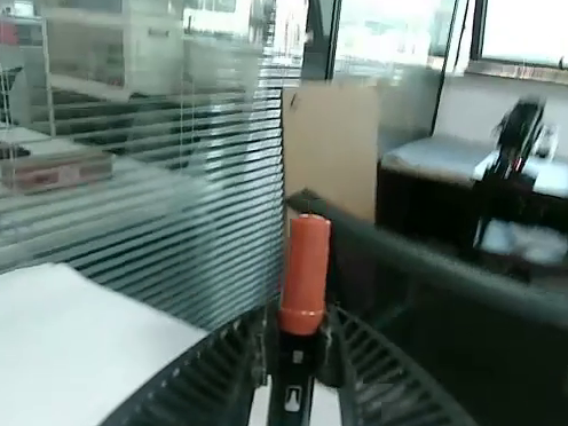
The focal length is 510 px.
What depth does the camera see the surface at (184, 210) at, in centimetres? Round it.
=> Maybe 105 cm.
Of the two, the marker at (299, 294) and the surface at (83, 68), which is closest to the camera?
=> The marker at (299, 294) is closest.
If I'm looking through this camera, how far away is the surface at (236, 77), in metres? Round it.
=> Close to 1.09 m.
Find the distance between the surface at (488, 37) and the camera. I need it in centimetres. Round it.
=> That's 240 cm.
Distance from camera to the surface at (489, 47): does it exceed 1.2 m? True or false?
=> true
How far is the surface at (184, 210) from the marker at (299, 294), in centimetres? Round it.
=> The distance is about 94 cm.
